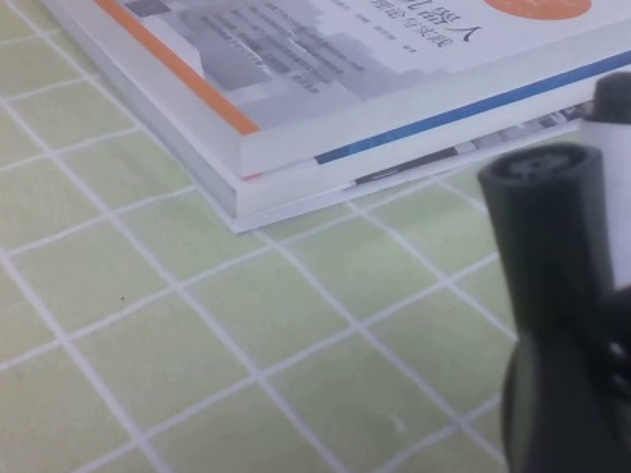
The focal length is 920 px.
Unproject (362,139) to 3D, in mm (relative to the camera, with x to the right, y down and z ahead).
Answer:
(18, -38, 352)

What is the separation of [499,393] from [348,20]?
0.19 metres

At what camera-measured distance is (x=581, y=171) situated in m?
0.12

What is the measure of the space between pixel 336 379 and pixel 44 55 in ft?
0.77

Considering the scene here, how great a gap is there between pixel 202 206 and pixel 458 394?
0.12 metres

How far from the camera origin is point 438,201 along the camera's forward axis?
1.167 ft

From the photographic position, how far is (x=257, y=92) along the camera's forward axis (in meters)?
0.34

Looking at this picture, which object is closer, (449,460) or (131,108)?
(449,460)

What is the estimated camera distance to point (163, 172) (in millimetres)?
361

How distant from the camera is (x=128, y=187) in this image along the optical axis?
352mm

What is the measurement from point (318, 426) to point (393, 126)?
136 mm

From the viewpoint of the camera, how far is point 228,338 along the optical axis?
0.29 meters

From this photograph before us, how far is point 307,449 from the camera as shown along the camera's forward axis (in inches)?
10.25

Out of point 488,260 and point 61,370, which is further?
point 488,260

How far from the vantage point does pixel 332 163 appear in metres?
0.34

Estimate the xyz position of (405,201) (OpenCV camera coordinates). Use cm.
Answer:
(3.5, -1.4, 35.5)

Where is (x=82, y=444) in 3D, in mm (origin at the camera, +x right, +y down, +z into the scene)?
(-64, 58, 260)

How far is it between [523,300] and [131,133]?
0.28 m

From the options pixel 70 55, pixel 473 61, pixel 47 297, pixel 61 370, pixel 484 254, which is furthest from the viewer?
pixel 70 55

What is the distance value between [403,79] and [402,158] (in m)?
0.03

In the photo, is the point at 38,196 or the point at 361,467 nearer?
the point at 361,467

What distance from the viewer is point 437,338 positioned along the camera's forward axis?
0.973ft

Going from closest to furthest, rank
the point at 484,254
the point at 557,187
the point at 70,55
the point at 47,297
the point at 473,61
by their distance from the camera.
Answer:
the point at 557,187, the point at 47,297, the point at 484,254, the point at 473,61, the point at 70,55
